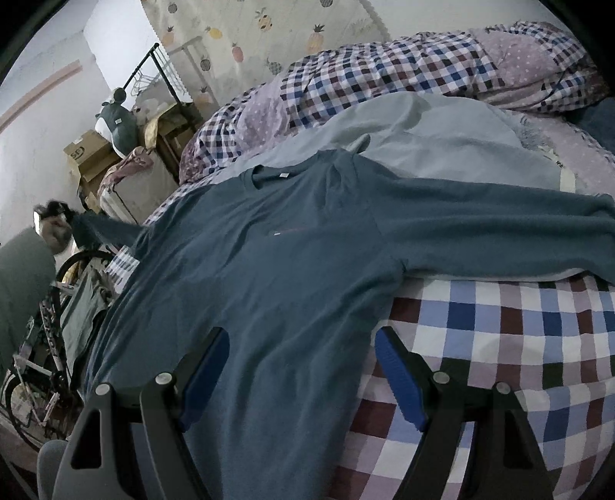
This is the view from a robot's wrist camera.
**Question:** Check: the teal long-sleeved shirt at (x=277, y=265) nearer than 20 centimeters to camera? (Y/N)
**Answer:** N

**Question:** How far is the teal long-sleeved shirt at (x=277, y=265) located from the checked quilt at (x=384, y=77)?
**Answer:** 59.4 centimeters

**Question:** I want to know how far the spot at pixel (x=285, y=295) is from the pale grey garment at (x=423, y=135).
**Answer:** 36.2 centimeters

**Question:** Please estimate how far the spot at pixel (x=342, y=298) lies from the spot at pixel (x=282, y=290).
**Answer:** 6.6 centimeters

**Question:** Who is nearer to the camera, the checked quilt at (x=384, y=77) or the spot at pixel (x=282, y=290)?
**Answer:** The spot at pixel (x=282, y=290)

